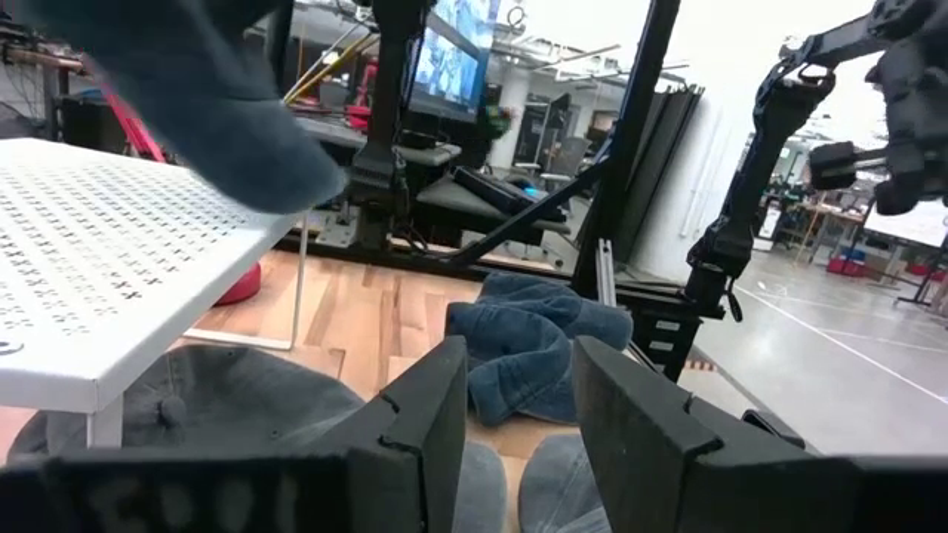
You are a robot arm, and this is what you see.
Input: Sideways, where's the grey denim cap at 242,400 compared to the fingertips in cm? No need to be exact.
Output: left: 14
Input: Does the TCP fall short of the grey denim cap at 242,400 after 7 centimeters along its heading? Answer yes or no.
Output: yes
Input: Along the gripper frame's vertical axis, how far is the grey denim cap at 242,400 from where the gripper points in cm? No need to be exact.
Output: down: 11
